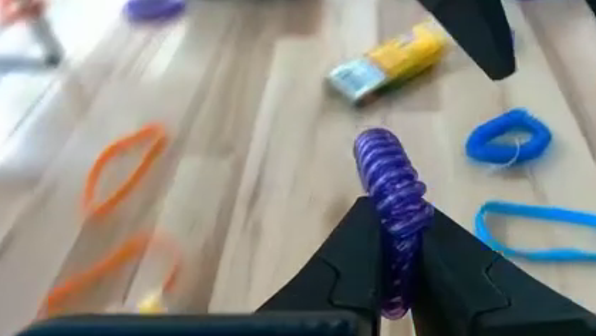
Q: Pixel [548, 158] is how far from the camera? Use centimeters.
A: 27.6 centimeters.
Q: Next, the distance between pixel [548, 158] and pixel [296, 16]. Use centimeters.
A: 26.2 centimeters.
Q: Is pixel [591, 4] more distant from the camera than 9 centimeters?
A: Yes.
Q: What's the camera's distance to pixel [131, 101]? Use centimeters.
A: 36.6 centimeters.
Q: Give me the depth of pixel [467, 127]. Use centimeters.
A: 30.4 centimeters.
Q: How long would a straight line from pixel [544, 205] to pixel [340, 177] be? Use centimeters.
A: 12.1 centimeters.
